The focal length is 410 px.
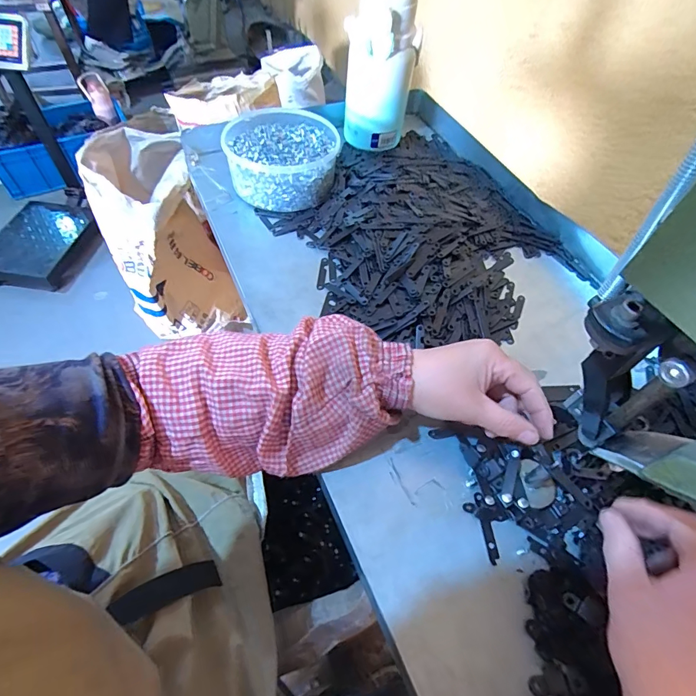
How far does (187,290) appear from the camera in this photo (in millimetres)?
1382

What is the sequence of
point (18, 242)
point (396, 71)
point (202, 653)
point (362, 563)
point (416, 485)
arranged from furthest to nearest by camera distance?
point (18, 242)
point (396, 71)
point (202, 653)
point (416, 485)
point (362, 563)

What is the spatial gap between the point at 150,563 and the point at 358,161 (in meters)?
0.586

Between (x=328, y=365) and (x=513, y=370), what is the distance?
14.3 cm

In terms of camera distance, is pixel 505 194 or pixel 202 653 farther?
pixel 505 194

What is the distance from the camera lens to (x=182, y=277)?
1.353 m

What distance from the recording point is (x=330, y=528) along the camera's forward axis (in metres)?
0.662

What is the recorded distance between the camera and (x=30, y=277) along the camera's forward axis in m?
1.418

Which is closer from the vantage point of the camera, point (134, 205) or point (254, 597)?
point (254, 597)

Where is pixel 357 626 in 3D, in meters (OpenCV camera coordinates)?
(0.011, 0.332, 0.490)

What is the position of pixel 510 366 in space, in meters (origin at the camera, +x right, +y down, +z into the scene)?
(0.125, 0.014, 0.318)

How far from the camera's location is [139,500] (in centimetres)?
50.2

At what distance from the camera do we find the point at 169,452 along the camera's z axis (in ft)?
1.050

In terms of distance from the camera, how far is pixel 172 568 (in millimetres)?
446

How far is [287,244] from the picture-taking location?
1.681ft

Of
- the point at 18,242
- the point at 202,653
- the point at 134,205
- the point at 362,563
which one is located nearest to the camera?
the point at 362,563

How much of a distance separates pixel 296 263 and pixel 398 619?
36.6cm

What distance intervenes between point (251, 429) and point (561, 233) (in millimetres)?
462

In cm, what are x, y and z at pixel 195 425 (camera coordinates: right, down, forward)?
(-11.7, 5.9, 31.2)

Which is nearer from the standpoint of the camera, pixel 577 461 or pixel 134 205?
pixel 577 461

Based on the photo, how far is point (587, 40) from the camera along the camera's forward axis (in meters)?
1.145

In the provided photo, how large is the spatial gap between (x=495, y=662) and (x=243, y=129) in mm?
625

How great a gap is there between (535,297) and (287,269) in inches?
11.54
